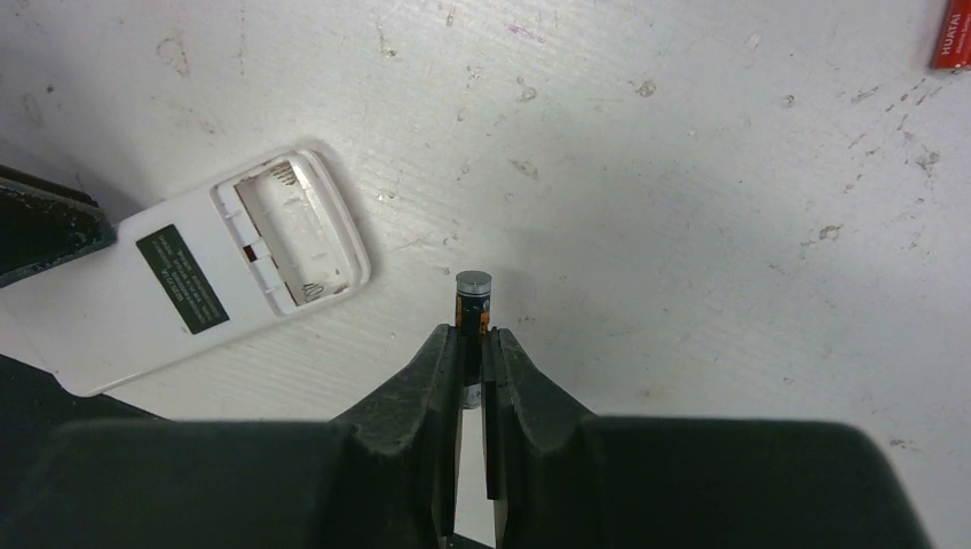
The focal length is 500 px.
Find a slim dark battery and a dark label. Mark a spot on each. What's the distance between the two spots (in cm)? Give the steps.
Slim dark battery: pixel (473, 280), depth ≈ 13.7 cm
Dark label: pixel (163, 248), depth ≈ 16.6 cm
Difference across the image ≈ 10.6 cm
Depth difference = 16.6 - 13.7 = 2.9 cm
Straight-line distance = √(difference across the image² + depth difference²) = √(10.6² + 2.9²) = 11.0 cm
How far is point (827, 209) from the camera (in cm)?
16.1
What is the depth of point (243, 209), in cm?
16.2
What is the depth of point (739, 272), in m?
0.170
